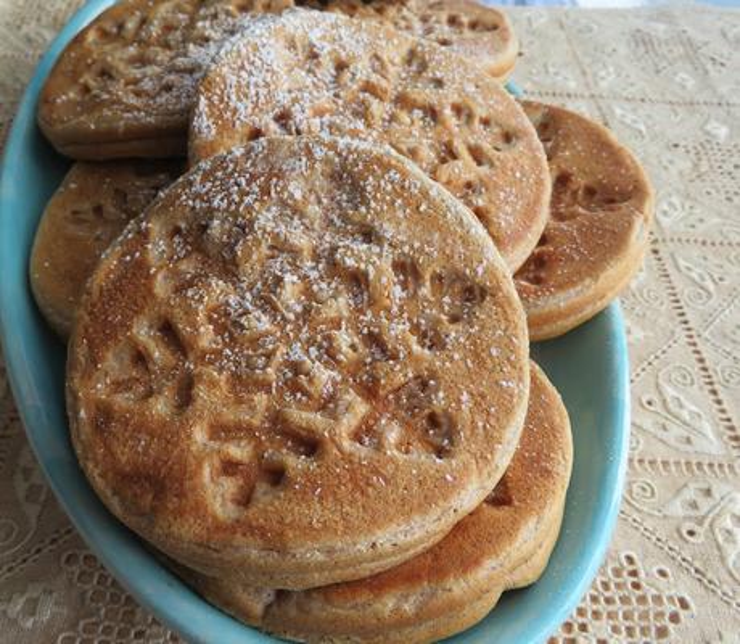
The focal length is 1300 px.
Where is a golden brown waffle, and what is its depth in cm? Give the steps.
Pixel: (300, 366)
Endpoints: (84, 469), (502, 263)
Span in the image = sqrt((502 - 84)**2 + (469 - 263)**2) = 466 px
Actual span ~ 10.2 cm
Distance from the camera = focal length * actual span / span in the image = 1300 * 10.2 / 466 = 28.5 cm
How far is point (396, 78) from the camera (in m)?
0.351
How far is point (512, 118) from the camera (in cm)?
35.2
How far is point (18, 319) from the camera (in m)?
0.320
